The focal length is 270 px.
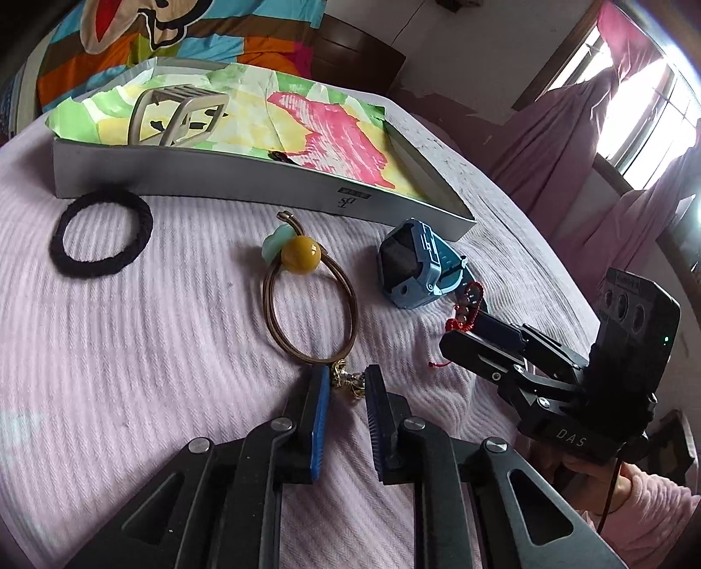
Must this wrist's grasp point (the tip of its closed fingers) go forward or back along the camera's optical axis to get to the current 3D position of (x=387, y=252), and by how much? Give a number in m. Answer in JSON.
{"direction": "forward", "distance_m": 0.036}

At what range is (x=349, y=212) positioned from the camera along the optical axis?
6.74 inches

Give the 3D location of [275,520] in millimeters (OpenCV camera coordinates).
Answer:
(-17, 52, 48)

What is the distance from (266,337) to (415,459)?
0.071 m

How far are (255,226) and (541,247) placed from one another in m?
0.424

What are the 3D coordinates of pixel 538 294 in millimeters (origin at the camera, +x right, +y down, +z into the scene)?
(227, -13, 261)

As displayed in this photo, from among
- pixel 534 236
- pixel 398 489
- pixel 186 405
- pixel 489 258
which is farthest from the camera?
pixel 534 236

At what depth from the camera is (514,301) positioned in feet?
0.728

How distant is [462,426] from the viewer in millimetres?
139

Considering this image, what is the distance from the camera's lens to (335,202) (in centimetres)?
15.8

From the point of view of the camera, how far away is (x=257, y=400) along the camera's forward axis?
0.088 meters

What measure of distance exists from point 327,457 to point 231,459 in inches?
1.55

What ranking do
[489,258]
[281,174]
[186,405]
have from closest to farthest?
[186,405] → [281,174] → [489,258]

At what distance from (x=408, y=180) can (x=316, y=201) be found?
0.196 meters

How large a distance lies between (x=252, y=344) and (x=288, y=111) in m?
0.282

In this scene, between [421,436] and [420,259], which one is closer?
[421,436]

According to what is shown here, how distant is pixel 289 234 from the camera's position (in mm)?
116

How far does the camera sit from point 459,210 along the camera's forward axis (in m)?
0.263

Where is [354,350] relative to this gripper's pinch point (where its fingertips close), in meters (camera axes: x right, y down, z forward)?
(0.004, -0.013, -0.002)

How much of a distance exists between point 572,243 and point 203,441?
3.593 ft

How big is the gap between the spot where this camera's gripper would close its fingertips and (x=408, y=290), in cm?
5.8

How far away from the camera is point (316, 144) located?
230 millimetres

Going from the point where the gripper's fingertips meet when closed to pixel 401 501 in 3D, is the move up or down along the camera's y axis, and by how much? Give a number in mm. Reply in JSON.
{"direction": "down", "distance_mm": 47}

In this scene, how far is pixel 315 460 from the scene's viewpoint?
0.069 m

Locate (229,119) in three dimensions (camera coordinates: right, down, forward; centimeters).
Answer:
(-10.2, -16.3, 17.9)

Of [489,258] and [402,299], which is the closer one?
[402,299]
